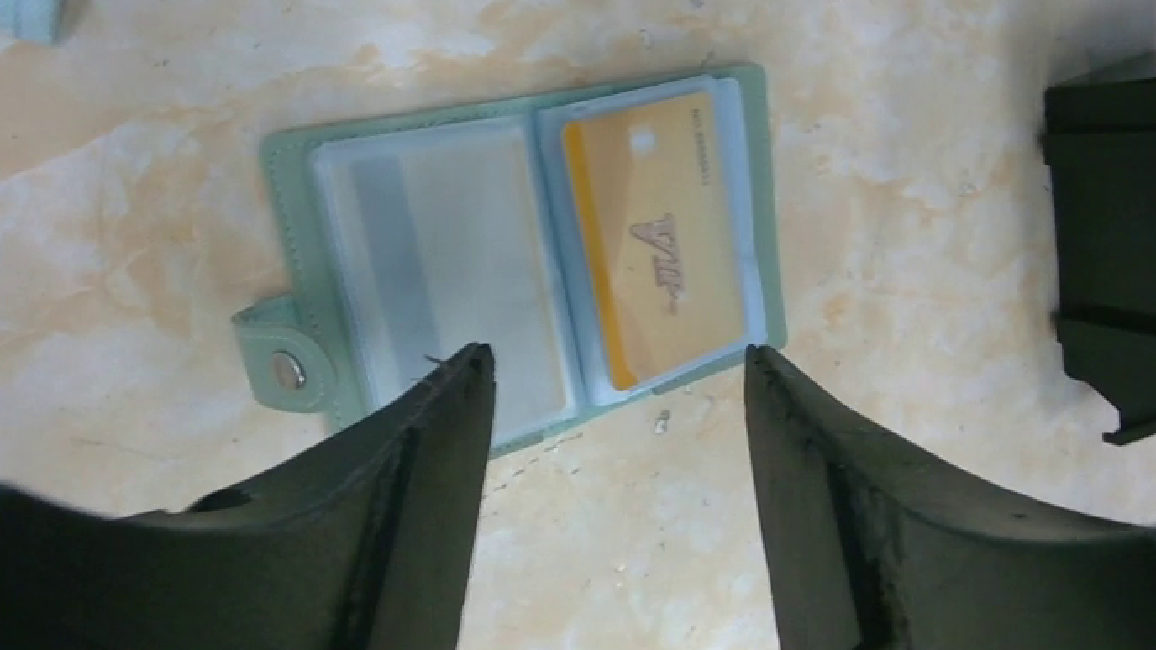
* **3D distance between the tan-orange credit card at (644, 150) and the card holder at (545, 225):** 0.04 m.
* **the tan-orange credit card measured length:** 0.09 m.
